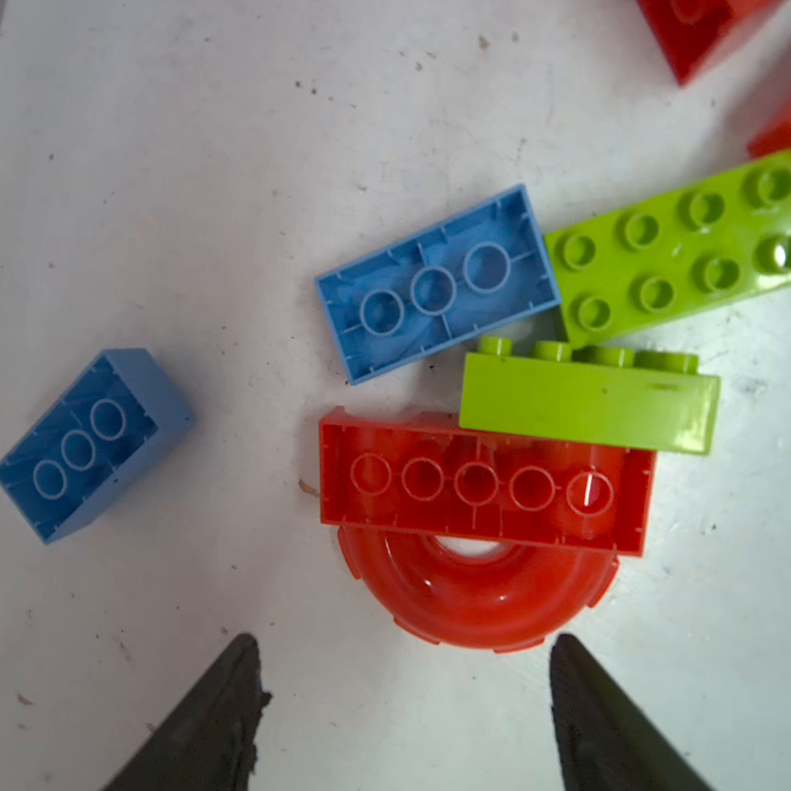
<question>Moving the blue brick near (449, 284) horizontally to reach the red lego near (702, 25): right or left?</question>
<answer>Right</answer>
<question>what's the camera-frame offset from the red lego near (702, 25) to the red block near (426, 476) (left/right, up/down, forward/back)?</question>
<answer>72 millimeters to the left; 115 millimeters down; 20 millimeters forward</answer>
<question>On screen, must the red block near (426, 476) move down or up to reach the blue brick near (449, 284)?</question>
<answer>Up</answer>
